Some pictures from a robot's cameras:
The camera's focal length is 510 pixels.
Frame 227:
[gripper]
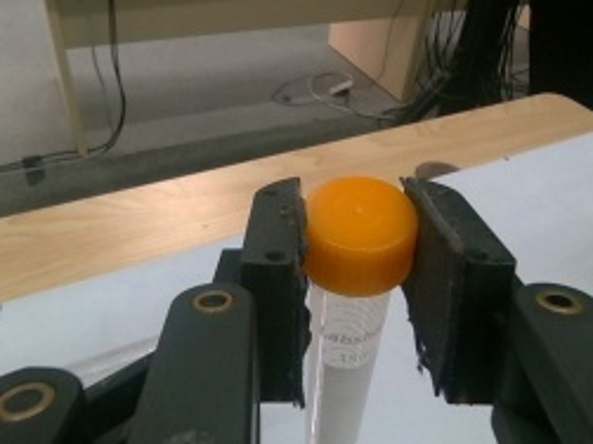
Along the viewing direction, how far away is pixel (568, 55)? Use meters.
1.26

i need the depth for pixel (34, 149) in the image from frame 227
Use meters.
1.52

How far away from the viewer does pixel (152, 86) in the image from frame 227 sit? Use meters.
1.85

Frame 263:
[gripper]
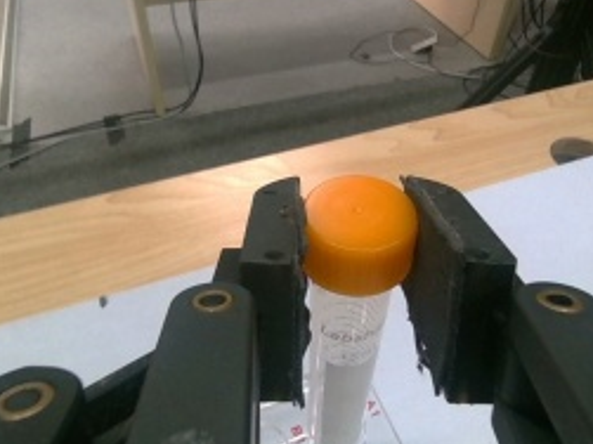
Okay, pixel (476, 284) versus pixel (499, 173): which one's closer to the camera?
pixel (476, 284)

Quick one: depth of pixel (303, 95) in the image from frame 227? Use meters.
1.90

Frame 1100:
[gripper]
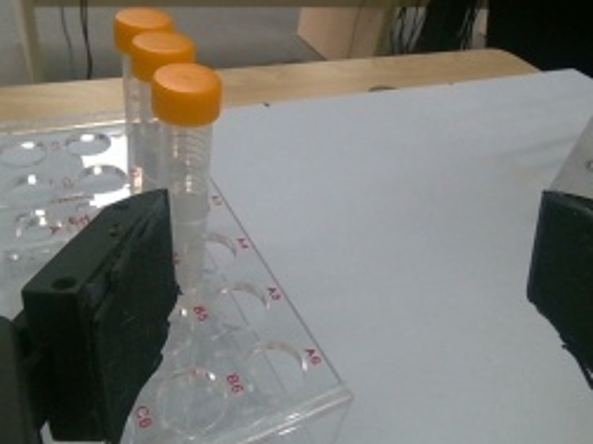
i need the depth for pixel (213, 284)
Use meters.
0.16

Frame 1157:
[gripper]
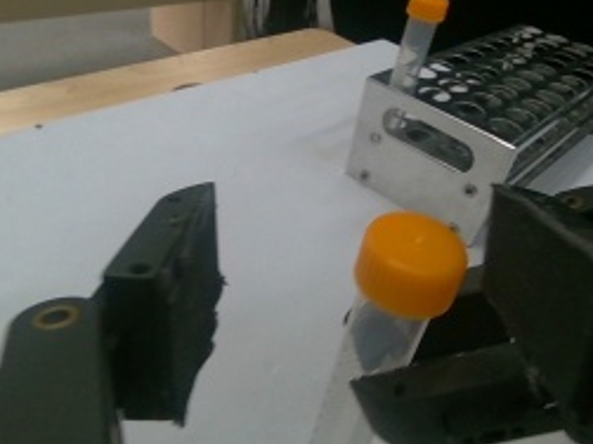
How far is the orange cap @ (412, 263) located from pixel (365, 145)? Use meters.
0.25

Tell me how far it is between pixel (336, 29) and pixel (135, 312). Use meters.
1.56

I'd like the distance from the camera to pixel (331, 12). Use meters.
1.48

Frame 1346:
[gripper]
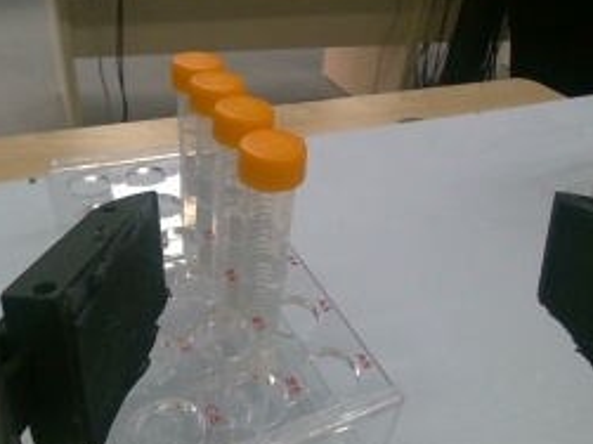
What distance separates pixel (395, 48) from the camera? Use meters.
1.79

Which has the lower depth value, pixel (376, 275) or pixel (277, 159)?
pixel (277, 159)

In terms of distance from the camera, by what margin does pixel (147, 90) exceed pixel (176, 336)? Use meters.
1.87

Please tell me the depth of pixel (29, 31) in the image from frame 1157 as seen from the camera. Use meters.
2.09

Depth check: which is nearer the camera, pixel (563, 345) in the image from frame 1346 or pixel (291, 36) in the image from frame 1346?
pixel (563, 345) in the image from frame 1346

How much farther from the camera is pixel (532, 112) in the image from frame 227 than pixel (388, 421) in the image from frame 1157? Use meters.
0.45

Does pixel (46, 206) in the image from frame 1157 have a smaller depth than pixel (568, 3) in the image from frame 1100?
Yes.

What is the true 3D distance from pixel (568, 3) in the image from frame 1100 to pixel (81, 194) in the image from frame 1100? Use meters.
1.32

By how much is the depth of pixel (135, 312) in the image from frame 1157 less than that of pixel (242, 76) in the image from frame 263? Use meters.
1.59

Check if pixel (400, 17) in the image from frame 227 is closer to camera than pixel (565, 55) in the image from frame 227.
No.

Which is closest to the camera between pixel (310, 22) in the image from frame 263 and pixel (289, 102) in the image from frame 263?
pixel (289, 102) in the image from frame 263

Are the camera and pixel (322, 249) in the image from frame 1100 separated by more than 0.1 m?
Yes.

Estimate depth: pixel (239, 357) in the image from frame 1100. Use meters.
0.14

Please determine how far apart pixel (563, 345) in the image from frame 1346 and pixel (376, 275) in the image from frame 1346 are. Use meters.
0.10

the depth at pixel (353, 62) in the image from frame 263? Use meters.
1.74

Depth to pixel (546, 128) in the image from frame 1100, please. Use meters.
0.45

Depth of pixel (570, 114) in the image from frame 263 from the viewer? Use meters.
0.42

